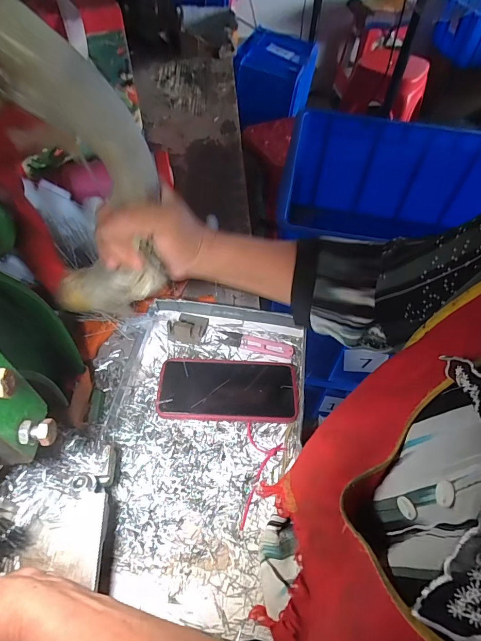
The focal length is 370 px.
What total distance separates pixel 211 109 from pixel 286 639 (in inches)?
39.09

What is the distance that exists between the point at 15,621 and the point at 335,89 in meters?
2.93

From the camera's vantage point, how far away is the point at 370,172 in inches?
37.22

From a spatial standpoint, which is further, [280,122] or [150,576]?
[280,122]

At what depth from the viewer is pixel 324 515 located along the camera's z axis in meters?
0.27

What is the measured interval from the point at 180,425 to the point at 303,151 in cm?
74.7

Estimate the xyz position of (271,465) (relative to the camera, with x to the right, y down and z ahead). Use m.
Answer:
(0.034, 0.159, 0.395)

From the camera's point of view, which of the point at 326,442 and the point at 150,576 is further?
the point at 150,576

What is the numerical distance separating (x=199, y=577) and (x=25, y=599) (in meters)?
0.16

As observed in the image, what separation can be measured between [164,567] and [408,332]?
0.31 metres

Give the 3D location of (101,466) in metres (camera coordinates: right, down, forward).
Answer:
(-0.121, 0.129, 0.323)

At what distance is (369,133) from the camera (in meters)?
0.85

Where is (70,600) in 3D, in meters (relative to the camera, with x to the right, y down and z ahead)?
(-0.106, 0.176, 0.226)

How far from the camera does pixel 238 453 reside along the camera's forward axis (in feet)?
1.32

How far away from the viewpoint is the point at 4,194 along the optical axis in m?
0.30

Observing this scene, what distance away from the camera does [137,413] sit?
41.5cm

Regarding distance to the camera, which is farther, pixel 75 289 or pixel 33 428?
pixel 75 289

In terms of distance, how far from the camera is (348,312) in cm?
36.9

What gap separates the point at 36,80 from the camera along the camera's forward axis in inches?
9.14

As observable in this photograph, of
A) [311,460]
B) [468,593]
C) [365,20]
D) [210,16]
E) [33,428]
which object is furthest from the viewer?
[365,20]

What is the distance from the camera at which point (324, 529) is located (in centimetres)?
26.5

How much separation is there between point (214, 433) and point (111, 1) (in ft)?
1.94

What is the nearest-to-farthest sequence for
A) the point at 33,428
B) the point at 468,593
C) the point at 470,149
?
1. the point at 468,593
2. the point at 33,428
3. the point at 470,149
